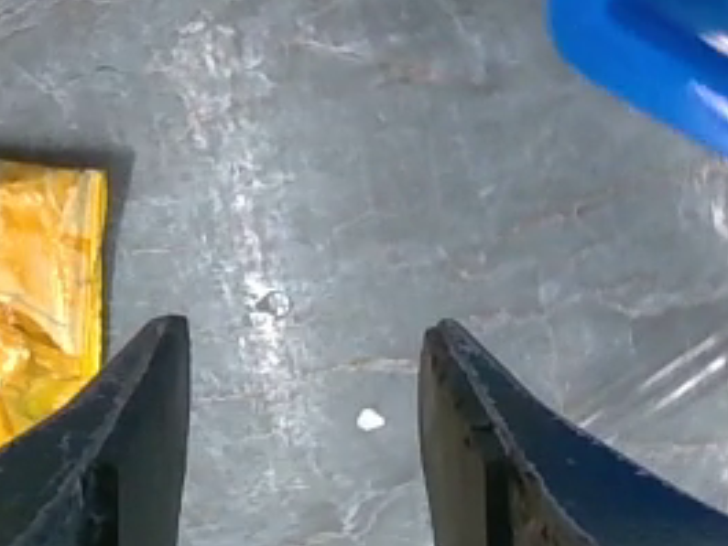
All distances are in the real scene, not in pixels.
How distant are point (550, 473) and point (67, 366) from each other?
23.4 cm

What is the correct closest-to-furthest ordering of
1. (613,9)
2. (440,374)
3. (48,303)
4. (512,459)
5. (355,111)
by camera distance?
(512,459)
(440,374)
(613,9)
(355,111)
(48,303)

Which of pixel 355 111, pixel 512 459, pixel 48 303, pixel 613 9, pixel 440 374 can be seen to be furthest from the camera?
pixel 48 303

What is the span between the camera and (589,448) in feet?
0.332

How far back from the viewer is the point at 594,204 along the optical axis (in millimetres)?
271

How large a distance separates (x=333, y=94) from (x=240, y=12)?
32 mm

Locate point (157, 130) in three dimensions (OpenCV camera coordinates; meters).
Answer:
(-0.055, -0.038, 0.284)

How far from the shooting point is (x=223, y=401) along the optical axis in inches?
12.01

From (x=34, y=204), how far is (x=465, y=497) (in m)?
0.199

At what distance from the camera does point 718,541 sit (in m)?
0.078

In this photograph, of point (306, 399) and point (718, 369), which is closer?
point (718, 369)

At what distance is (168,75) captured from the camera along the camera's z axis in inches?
10.99

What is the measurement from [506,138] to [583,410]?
7.5 cm

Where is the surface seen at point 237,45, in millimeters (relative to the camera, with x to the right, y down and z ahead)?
(-33, -59, 273)

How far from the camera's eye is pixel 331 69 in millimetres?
271

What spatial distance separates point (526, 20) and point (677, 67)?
89mm

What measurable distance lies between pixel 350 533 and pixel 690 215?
0.425 feet

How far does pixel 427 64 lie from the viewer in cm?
26.7

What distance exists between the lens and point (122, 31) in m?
0.278

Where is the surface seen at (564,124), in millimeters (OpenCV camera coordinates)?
(49, -37, 266)

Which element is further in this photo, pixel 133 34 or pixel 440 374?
pixel 133 34

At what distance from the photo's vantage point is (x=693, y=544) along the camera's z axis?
7.7 centimetres

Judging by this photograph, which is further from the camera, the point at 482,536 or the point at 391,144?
the point at 391,144
